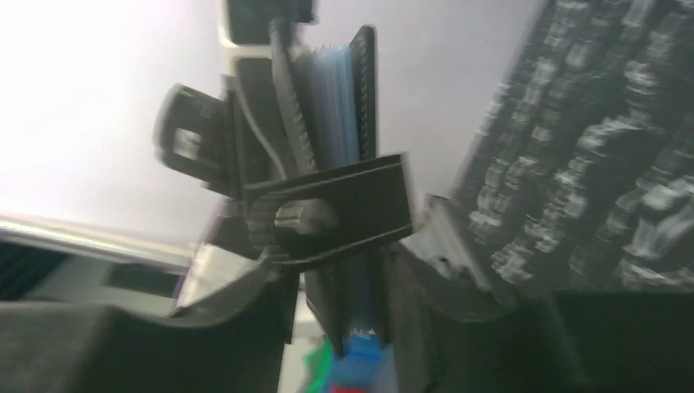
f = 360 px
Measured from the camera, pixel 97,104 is 64.4 centimeters away.
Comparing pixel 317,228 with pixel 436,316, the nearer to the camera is pixel 436,316.
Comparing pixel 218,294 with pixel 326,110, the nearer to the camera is pixel 218,294.
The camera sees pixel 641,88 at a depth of 33.0 centimeters.
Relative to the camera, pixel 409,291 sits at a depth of 8.8 centimeters.
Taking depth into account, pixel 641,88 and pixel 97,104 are 80.2 centimeters apart.
